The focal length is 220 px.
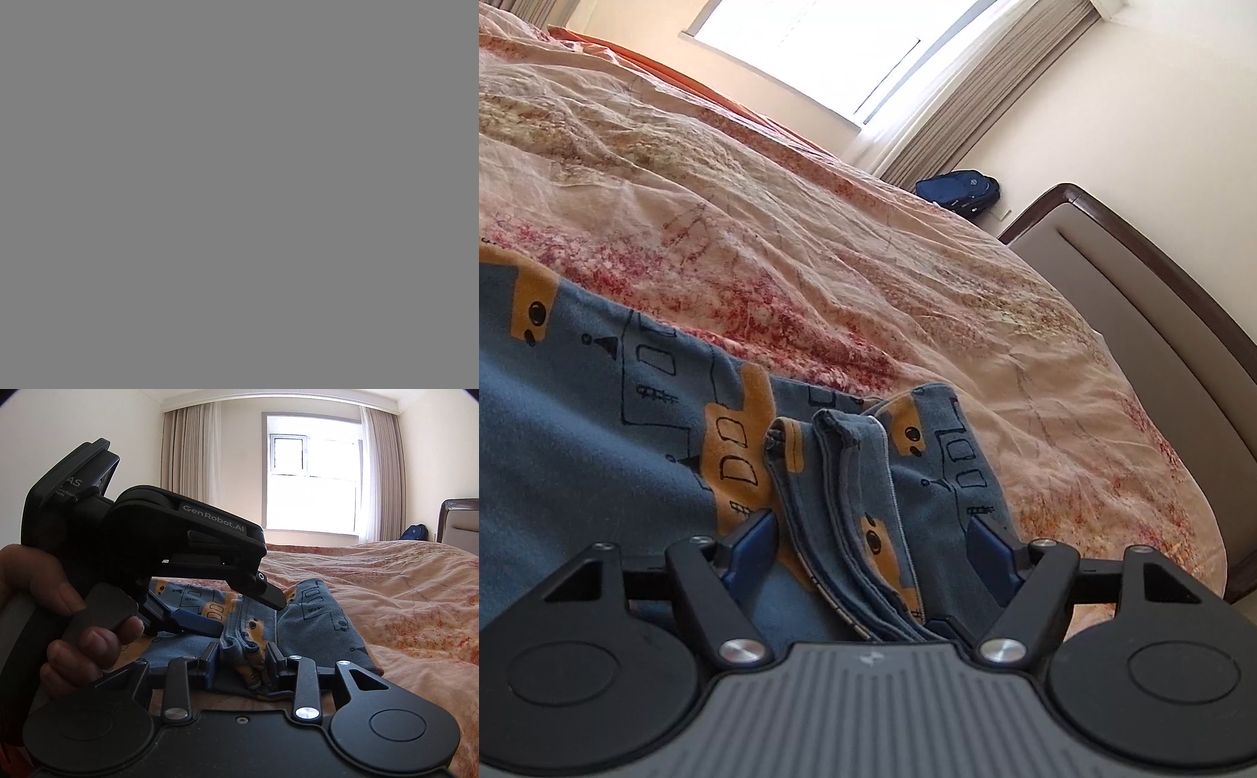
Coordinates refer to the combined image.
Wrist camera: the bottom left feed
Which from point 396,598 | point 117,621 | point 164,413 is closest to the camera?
point 117,621

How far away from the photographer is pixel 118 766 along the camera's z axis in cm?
3.3

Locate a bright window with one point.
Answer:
(311, 476)

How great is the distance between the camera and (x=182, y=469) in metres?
2.460

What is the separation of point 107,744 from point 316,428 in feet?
11.659

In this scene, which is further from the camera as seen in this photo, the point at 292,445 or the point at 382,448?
the point at 292,445

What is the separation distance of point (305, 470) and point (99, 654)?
355.6 centimetres

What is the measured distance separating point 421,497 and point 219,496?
2.422m

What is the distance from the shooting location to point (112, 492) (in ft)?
5.805

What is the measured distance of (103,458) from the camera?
11.2 centimetres

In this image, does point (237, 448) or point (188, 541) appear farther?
point (237, 448)

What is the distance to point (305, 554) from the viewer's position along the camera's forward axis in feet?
1.782

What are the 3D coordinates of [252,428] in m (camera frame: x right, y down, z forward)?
(0.130, -2.126, 2.278)

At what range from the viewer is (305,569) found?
1.401 feet

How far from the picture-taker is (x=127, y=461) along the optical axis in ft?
6.067

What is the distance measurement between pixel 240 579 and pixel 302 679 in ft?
0.240

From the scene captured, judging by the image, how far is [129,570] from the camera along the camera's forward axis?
11.4 centimetres

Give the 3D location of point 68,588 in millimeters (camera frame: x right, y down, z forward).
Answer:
(-86, -4, 87)
